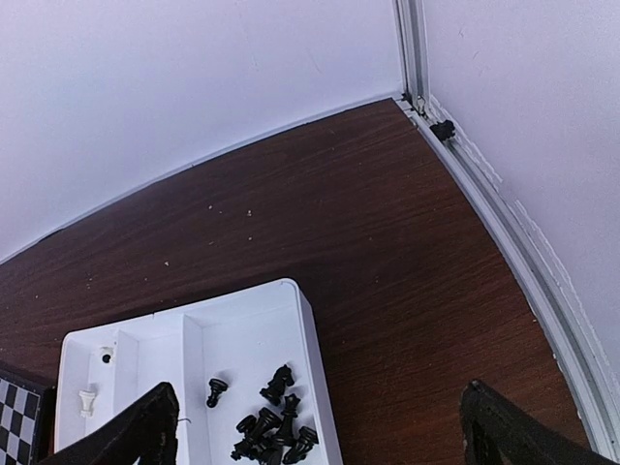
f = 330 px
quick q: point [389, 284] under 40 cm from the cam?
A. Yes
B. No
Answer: A
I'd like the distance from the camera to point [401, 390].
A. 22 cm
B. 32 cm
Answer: A
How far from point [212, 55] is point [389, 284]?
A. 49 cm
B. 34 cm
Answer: B
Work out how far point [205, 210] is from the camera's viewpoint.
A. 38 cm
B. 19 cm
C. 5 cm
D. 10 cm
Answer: A
